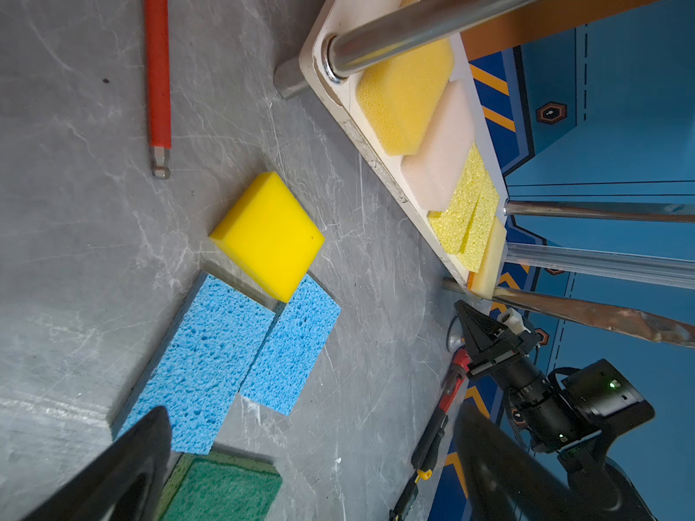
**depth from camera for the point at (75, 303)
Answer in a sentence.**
It's roughly 6in from the lens.

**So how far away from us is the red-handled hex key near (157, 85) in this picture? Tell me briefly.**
7in or so.

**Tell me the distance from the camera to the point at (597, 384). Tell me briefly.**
16in, roughly.

